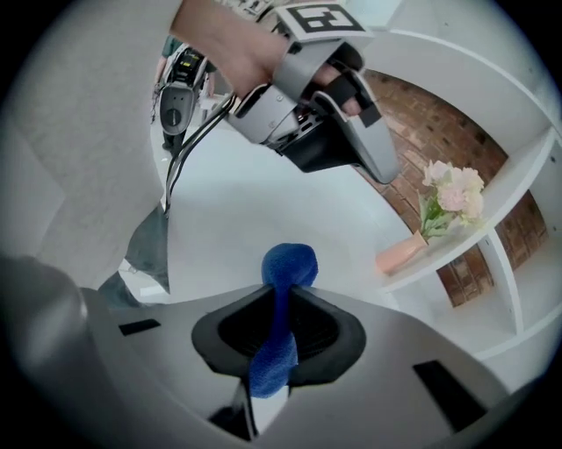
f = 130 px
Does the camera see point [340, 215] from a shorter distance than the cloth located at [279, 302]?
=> no
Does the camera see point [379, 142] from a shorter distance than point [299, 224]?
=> yes
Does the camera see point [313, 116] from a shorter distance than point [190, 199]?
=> yes
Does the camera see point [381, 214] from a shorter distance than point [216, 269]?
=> no
